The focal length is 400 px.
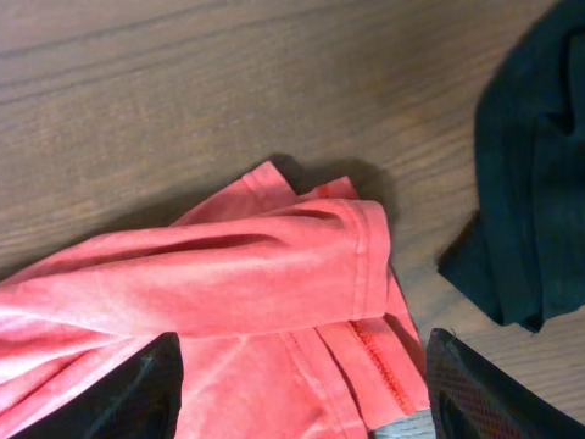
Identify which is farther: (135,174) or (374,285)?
(135,174)

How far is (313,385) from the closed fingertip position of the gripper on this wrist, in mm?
140

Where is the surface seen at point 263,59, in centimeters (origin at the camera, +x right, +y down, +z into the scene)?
(-1.7, -9.4, 23.1)

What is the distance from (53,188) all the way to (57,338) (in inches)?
3.75

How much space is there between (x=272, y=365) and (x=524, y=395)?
179 millimetres

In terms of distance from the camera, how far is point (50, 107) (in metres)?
0.259

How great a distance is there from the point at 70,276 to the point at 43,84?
0.128 metres

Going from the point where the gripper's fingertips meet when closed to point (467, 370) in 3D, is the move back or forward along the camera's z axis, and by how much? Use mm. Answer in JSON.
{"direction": "back", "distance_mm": 23}

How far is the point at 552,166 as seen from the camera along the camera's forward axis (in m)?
0.193

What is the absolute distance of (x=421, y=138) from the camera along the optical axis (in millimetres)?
215

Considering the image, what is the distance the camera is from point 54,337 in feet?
0.800

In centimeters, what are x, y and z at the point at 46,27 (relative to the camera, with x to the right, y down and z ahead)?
(-16.0, -12.5, 25.8)

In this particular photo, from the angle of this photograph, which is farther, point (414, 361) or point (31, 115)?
point (31, 115)

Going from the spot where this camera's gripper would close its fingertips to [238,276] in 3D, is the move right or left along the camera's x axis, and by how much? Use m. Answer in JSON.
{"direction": "left", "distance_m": 0.031}

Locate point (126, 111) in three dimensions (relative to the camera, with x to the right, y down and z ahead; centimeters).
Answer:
(-10.4, -6.8, 24.9)

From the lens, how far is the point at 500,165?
0.663ft

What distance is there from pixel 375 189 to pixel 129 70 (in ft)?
0.555

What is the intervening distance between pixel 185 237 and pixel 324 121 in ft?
0.334

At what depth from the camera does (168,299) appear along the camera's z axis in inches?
8.81

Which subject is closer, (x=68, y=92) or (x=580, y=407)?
(x=580, y=407)

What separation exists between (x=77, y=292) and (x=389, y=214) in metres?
0.185

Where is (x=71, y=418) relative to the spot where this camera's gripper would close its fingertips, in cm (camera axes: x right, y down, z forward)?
(-3.4, -0.5, -3.6)

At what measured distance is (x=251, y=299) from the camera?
0.219 meters

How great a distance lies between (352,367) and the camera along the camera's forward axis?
8.53 inches

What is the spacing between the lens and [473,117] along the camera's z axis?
8.25 inches
